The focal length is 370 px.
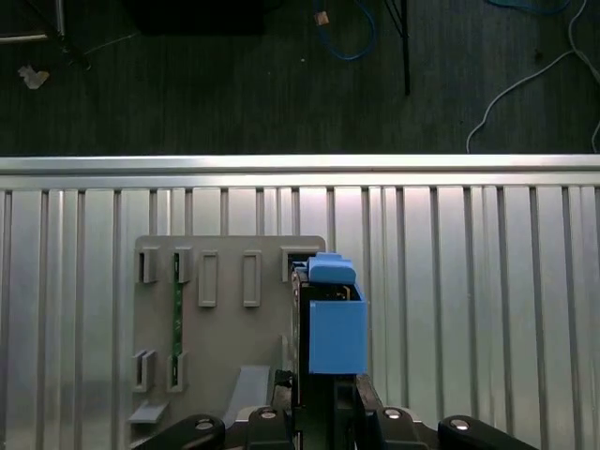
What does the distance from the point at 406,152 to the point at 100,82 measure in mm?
1069

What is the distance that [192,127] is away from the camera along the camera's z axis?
124.6 centimetres

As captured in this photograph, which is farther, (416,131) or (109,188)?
(416,131)

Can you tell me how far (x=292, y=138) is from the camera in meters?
1.253

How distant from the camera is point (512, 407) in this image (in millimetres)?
417

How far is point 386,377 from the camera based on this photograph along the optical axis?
0.413 m

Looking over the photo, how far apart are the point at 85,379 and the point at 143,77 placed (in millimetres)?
1134

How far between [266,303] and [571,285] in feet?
1.157

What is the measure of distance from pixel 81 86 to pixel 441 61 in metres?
1.244

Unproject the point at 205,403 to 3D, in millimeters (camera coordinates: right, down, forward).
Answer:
(-102, 187, 396)

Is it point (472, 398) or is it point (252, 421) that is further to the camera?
point (472, 398)

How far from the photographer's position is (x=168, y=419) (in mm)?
386

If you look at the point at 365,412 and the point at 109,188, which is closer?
the point at 365,412

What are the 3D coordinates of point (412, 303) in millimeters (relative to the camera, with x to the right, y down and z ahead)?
(126, 83, 418)

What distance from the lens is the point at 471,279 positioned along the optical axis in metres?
0.422

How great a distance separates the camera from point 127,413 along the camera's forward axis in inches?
15.68

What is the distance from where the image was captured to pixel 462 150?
1.280 m

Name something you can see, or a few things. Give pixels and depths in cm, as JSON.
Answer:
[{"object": "table", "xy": [468, 299], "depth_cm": 42.1}, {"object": "disk", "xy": [333, 328], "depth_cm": 12.3}]
